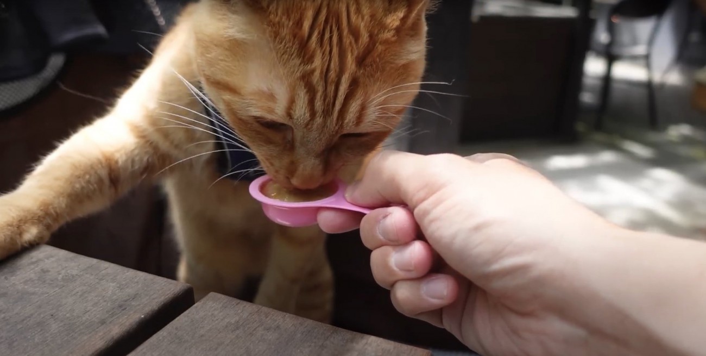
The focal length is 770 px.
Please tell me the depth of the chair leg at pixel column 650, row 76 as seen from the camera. 232 centimeters
